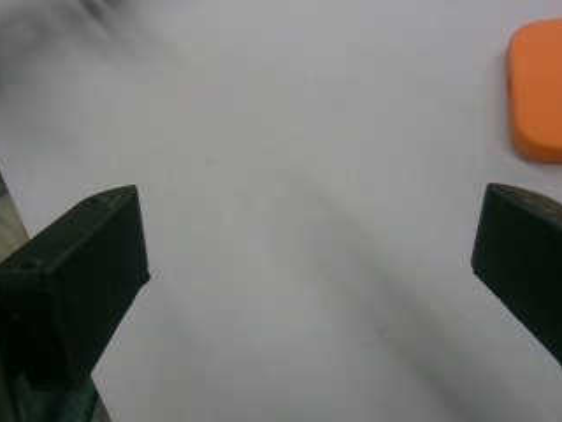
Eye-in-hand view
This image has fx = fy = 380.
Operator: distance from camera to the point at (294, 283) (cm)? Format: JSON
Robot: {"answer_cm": 16.2}
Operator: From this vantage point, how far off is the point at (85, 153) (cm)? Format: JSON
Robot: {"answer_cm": 24.2}
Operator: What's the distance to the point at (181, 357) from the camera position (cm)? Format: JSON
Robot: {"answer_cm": 16.1}
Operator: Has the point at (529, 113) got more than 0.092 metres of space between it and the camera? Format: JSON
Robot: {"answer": true}
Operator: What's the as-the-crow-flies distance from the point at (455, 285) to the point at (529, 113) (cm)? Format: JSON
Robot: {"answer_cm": 7.9}
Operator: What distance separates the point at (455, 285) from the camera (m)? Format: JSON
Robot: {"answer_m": 0.143}
